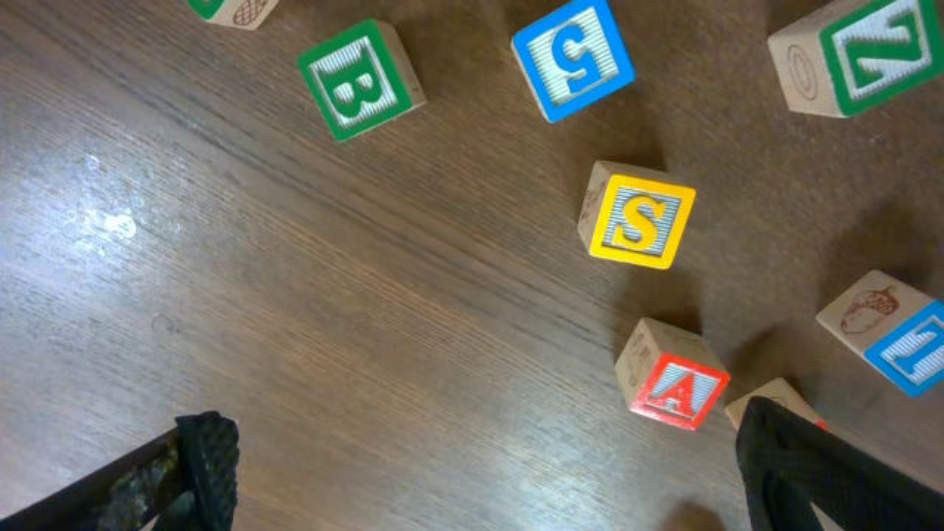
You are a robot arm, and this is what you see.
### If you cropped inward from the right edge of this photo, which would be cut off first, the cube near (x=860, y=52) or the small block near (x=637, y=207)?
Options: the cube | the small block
the cube

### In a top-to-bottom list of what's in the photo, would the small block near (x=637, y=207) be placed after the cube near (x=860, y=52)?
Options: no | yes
yes

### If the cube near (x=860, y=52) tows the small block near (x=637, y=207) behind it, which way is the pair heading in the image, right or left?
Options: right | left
right

